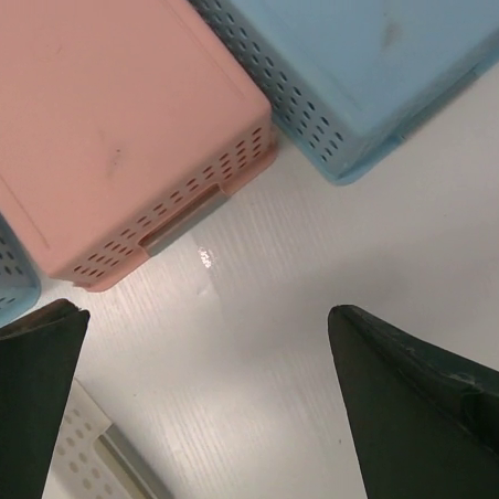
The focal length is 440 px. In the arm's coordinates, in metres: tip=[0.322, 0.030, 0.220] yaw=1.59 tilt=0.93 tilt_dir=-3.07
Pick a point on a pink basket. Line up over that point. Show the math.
Pink basket: pixel (102, 115)
Going straight down, the gripper lands at: (230, 301)
Gap right in the picture: about -0.083 m
Gap up in the picture: about 0.125 m
Picture right, in the arm's axes = (cos(yaw), sin(yaw)) = (cos(1.59), sin(1.59)) = (-0.019, 1.000)
Picture up, in the arm's axes = (-sin(yaw), cos(yaw)) = (-1.000, -0.019)
Move = gap right * picture right + gap up * picture up = -0.083 * (-0.019, 1.000) + 0.125 * (-1.000, -0.019) = (-0.123, -0.085) m
New position = tip + move = (0.322, 0.030) + (-0.123, -0.085) = (0.199, -0.055) m
Length of the move = sqrt((-0.123)^2 + (-0.085)^2) = 0.150 m
Lined up to begin with (within 0.02 m)? 0.150 >= 0.02, so no
